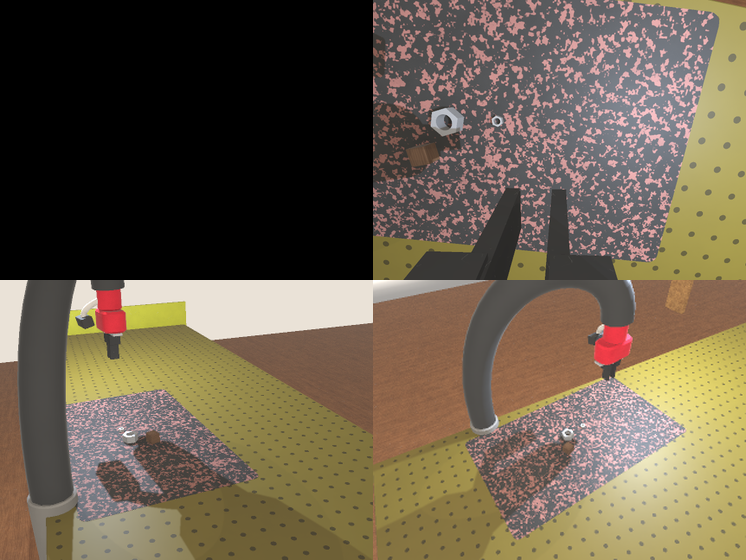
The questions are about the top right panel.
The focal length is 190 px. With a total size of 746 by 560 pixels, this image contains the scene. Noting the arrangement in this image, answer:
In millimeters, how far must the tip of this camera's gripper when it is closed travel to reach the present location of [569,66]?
195

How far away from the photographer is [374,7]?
22.7 centimetres

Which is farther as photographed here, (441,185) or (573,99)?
(441,185)

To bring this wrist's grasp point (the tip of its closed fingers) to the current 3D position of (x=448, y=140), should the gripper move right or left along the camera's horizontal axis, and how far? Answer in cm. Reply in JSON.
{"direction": "left", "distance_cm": 14.2}

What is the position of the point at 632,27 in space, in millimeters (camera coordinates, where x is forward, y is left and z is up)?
(230, -88, 135)

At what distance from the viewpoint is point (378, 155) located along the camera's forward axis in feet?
0.881

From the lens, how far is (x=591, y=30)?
23.1 cm

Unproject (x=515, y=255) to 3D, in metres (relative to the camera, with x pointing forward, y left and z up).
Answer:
(0.305, 0.071, -0.184)

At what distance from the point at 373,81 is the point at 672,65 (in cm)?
38.3

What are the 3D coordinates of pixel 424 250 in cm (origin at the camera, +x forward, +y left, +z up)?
(30.4, 21.5, -17.6)

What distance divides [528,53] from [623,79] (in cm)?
12.4

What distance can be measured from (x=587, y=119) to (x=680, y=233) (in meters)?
0.231

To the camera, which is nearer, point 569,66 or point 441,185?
point 569,66

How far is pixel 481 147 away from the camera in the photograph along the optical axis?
265 millimetres

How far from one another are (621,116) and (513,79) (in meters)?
0.149

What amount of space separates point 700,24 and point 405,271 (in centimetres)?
55.7

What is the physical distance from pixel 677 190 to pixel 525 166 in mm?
223

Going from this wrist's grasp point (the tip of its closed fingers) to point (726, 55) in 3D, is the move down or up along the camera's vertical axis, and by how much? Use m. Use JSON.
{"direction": "up", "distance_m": 0.138}

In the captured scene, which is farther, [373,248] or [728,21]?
[373,248]

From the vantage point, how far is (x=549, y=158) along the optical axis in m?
0.268

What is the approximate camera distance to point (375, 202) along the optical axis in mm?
285

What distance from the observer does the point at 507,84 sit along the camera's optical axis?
0.246 meters

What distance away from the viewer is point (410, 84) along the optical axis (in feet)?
0.808

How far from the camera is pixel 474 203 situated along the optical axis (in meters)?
0.285

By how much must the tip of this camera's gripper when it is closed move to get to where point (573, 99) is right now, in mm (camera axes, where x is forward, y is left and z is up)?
(155, -29, 87)
